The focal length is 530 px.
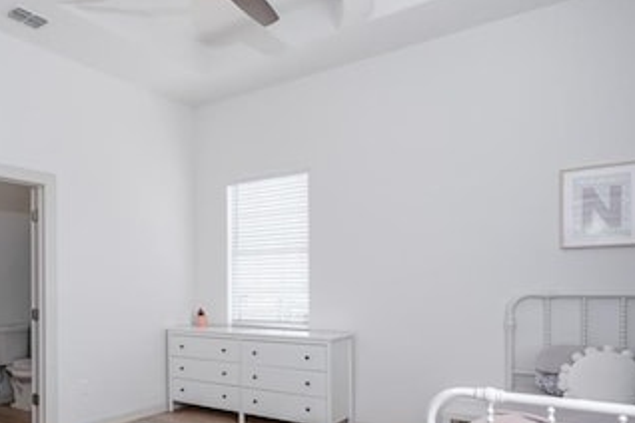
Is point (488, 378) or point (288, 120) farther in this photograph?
point (288, 120)

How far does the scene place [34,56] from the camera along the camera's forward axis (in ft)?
12.4

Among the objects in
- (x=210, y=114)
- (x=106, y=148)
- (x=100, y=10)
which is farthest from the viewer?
(x=210, y=114)

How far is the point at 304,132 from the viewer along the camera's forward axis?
478cm

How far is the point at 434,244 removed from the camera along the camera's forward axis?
418 cm

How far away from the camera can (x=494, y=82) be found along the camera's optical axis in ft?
13.7

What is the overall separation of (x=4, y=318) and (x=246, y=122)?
3.11 m

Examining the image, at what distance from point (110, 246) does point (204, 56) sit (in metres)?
1.80

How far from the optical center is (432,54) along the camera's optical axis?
14.3 ft

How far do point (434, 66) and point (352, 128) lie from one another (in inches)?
27.9

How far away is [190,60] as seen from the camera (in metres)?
4.53

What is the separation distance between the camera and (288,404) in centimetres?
403

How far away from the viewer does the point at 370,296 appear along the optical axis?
4336 mm

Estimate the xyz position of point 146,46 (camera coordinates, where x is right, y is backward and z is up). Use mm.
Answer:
(-1326, -4100, 1247)

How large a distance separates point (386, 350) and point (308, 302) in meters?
0.77

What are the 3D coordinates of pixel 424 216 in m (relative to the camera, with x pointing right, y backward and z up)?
(0.74, -4.25, -0.07)

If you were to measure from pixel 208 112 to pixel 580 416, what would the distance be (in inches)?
154

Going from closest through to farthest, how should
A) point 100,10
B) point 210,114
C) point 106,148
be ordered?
point 100,10 < point 106,148 < point 210,114

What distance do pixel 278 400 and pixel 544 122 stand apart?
265 centimetres

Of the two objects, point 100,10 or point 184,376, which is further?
point 184,376

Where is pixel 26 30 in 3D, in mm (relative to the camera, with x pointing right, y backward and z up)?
(-2033, -3586, 1266)

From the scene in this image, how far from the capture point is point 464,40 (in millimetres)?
4276

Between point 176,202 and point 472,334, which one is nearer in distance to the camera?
point 472,334
